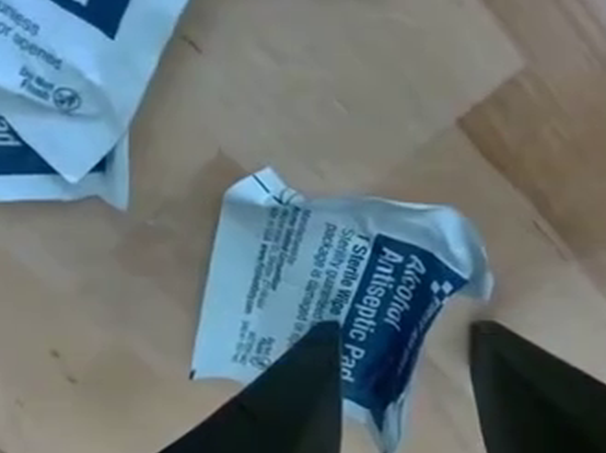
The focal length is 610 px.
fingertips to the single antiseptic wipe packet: 2 cm
